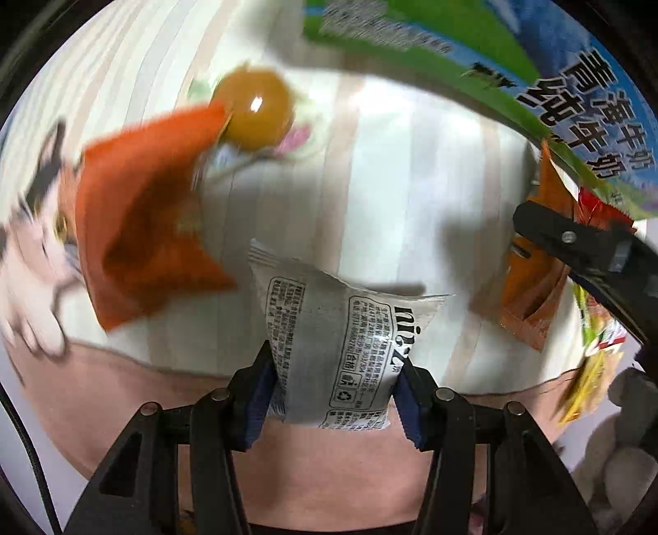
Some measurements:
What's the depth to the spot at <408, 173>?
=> 13 cm or so.
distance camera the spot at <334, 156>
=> Close to 13 cm.
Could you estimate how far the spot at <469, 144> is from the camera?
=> It's roughly 13 cm from the lens.
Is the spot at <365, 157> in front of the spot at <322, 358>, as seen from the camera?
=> No.
